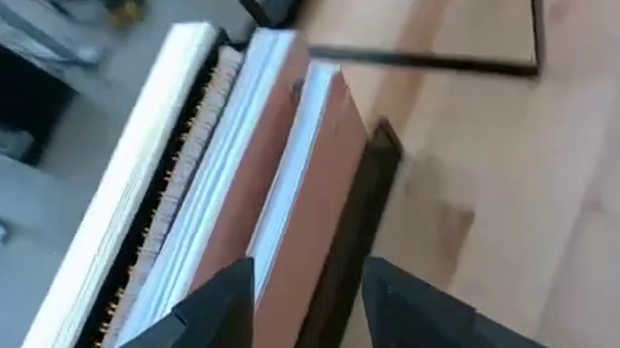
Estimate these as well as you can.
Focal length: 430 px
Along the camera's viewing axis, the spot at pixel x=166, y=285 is 17 cm out.
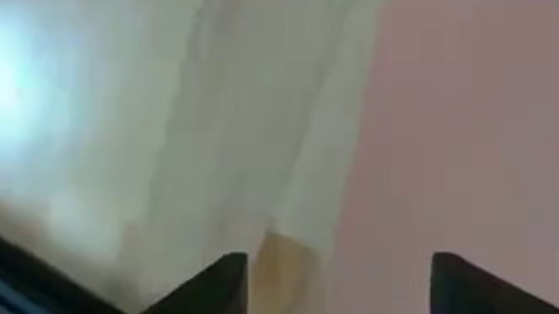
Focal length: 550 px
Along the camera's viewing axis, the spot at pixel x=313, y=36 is 16 cm out.
